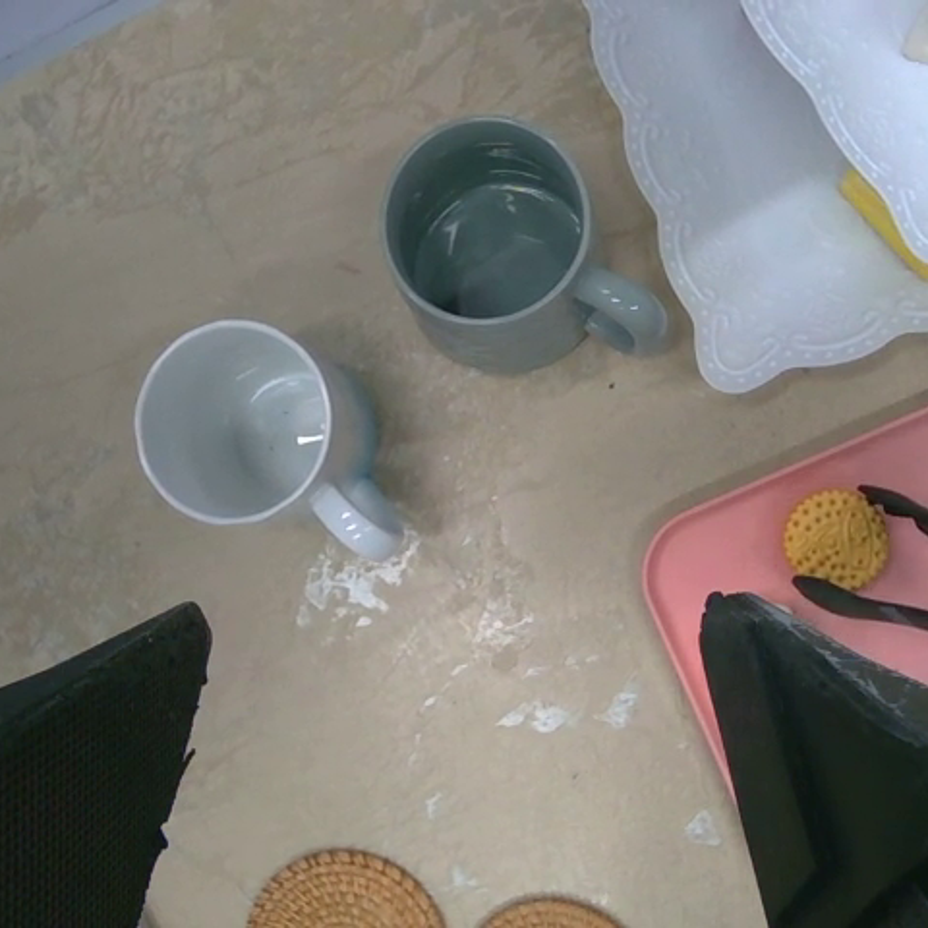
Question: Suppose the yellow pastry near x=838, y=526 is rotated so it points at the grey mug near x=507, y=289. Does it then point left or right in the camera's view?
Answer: left

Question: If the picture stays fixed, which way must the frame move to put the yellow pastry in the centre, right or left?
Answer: right

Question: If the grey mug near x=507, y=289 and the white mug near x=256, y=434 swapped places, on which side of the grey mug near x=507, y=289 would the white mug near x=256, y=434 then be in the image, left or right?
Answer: right

